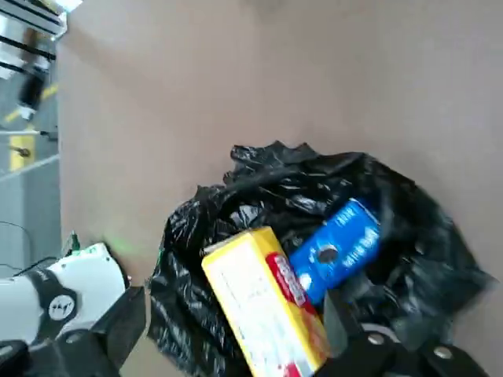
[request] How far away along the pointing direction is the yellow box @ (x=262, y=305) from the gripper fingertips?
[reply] 15.5 centimetres
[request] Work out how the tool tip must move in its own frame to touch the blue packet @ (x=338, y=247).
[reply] Right: 9.2 centimetres / down: 2.4 centimetres / forward: 15.1 centimetres
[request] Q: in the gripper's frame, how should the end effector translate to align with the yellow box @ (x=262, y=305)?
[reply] Right: 1.6 centimetres / down: 8.9 centimetres
